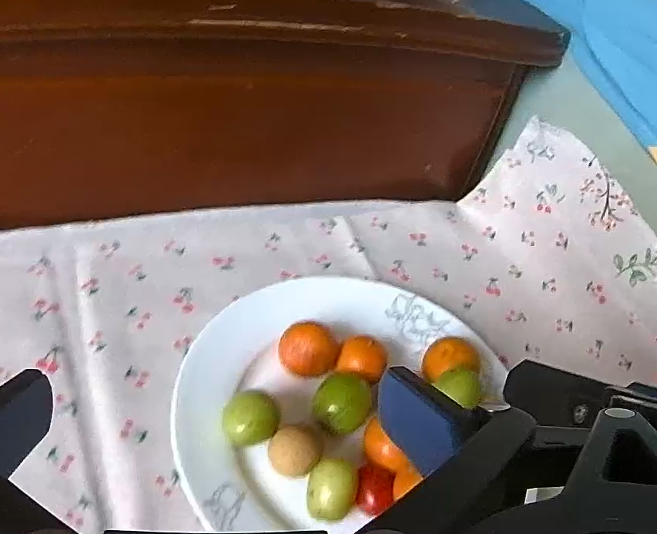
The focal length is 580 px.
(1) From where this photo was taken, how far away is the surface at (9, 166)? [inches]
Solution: 11.6 in
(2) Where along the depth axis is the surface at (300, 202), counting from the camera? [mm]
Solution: 419 mm
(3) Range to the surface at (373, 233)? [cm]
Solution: 41.9 cm
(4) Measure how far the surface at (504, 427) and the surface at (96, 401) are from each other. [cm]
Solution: 23.0 cm
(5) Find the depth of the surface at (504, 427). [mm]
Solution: 98 mm
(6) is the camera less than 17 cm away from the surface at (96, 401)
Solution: No
